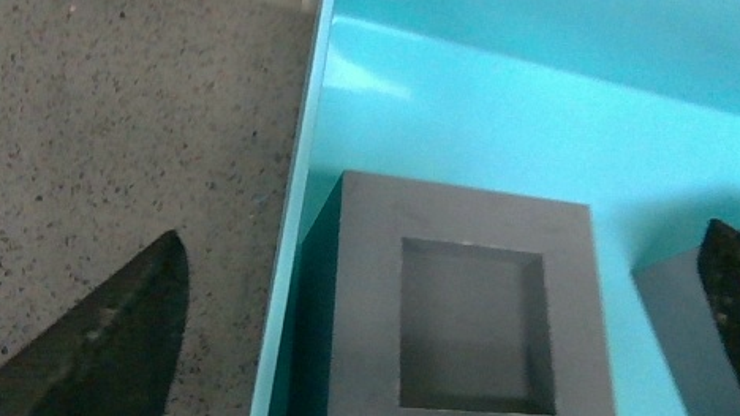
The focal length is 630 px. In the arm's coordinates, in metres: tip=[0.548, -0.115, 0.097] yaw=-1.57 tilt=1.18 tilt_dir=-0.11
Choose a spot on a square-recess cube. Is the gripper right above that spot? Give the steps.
Square-recess cube: at (453, 366)
Spot straight below the gripper: (320, 389)
Error right in the image ≈ 0.042 m
Error up in the image ≈ 0.012 m
Image right, in the arm's axes = (cos(yaw), sin(yaw)) = (cos(-1.57), sin(-1.57)) = (0.001, -1.000)
Image up, in the arm's axes = (-sin(yaw), cos(yaw)) = (1.000, 0.001)
Move = error right × image right + error up × image up = 0.042 × (0.001, -1.000) + 0.012 × (1.000, 0.001) = (0.012, -0.042) m
Target = tip + move = (0.548, -0.115) + (0.012, -0.042) = (0.560, -0.157) m
Length of the move = √(0.012² + (-0.042)²) = 0.044 m
Lined up (within 0.02 m)? 0.044 ≥ 0.02, so no
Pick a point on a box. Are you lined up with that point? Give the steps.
Box: at (524, 41)
Spot straight below the gripper: (320, 389)
Error right in the image ≈ 0.108 m
Error up in the image ≈ 0.198 m
Image right, in the arm's axes = (cos(yaw), sin(yaw)) = (cos(-1.57), sin(-1.57)) = (0.001, -1.000)
Image up, in the arm's axes = (-sin(yaw), cos(yaw)) = (1.000, 0.001)
Move = error right × image right + error up × image up = 0.108 × (0.001, -1.000) + 0.198 × (1.000, 0.001) = (0.198, -0.108) m
Target = tip + move = (0.548, -0.115) + (0.198, -0.108) = (0.746, -0.223) m
Length of the move = √(0.198² + (-0.108)²) = 0.226 m
Lined up (within 0.02 m)? 0.226 ≥ 0.02, so no
